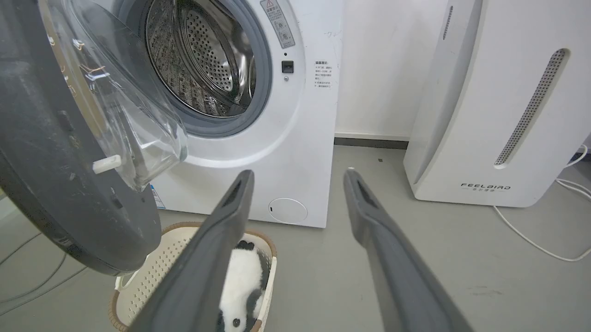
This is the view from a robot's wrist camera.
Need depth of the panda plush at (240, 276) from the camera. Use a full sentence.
The distance from the camera to the panda plush at (240, 276) is 46.4 cm.
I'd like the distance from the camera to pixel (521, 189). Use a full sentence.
The range from the camera to pixel (521, 189) is 67.0 cm.
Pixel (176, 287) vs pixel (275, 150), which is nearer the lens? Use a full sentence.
Looking at pixel (176, 287) and pixel (275, 150), the camera sits closer to pixel (176, 287).
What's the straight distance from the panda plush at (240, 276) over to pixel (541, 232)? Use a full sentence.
The direct distance between the panda plush at (240, 276) and pixel (541, 232) works out to 88.6 cm.
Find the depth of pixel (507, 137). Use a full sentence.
The z-distance from the camera to pixel (507, 137) is 57.1 cm.
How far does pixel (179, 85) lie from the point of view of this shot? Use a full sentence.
Relative to the camera, pixel (179, 85) sits at a depth of 54.2 cm.
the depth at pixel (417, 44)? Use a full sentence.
Measured from the camera, pixel (417, 44) is 78.2 cm away.
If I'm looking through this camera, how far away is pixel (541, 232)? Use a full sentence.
From the lens, pixel (541, 232) is about 65.2 cm away.
